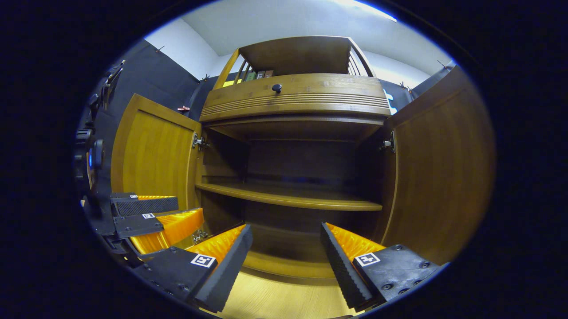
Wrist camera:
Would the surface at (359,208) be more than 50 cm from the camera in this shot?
No.
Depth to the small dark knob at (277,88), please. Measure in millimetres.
325 mm from the camera.
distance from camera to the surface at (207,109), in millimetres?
About 402 mm.
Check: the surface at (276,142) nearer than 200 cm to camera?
Yes.
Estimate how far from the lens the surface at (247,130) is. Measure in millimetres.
I'd say 478 mm.
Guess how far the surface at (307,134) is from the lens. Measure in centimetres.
About 50.6 cm from the camera.
